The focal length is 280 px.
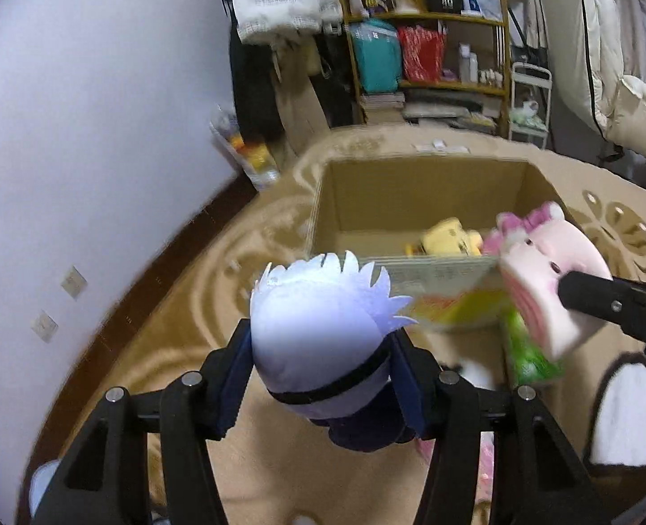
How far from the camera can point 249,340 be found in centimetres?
10.5

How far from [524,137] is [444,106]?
41.2 centimetres

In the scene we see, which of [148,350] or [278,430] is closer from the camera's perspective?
[278,430]

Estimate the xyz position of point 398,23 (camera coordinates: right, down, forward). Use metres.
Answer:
(0.320, -0.996, 0.794)

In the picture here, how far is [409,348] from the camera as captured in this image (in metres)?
0.096

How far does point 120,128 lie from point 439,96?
4.368 feet

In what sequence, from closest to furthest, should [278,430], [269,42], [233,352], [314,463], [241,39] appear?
[233,352] < [314,463] < [278,430] < [241,39] < [269,42]

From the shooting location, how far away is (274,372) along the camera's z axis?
9.7 cm

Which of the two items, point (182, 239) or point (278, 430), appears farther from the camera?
point (182, 239)

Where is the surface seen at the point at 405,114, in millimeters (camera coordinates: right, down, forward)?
(377, -664, 1080)

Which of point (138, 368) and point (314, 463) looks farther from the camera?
point (138, 368)

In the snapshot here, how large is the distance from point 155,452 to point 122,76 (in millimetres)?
1128

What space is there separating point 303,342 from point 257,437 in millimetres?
175

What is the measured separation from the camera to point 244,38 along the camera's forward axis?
0.649 metres

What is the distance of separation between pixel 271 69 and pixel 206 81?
332mm

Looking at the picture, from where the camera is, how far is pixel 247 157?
116.2cm

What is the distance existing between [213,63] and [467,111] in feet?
3.931

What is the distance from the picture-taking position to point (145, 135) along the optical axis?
2.689 feet

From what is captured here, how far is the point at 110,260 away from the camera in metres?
0.814

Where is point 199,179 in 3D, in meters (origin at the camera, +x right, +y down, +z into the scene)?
(-0.566, -0.378, 1.137)

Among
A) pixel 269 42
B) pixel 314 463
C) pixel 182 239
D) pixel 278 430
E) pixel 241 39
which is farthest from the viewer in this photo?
pixel 182 239

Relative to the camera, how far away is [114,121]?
0.682m

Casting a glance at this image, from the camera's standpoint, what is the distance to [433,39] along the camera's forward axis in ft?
2.546
